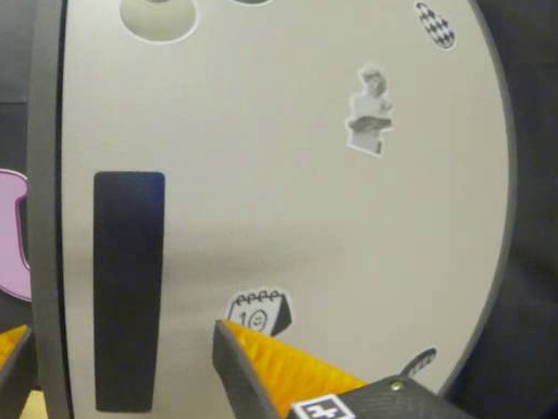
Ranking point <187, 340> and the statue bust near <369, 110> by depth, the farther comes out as the statue bust near <369, 110>.
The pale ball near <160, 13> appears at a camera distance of 153 mm.
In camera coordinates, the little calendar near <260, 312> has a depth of 200 mm.
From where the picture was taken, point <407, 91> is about 236 mm away.
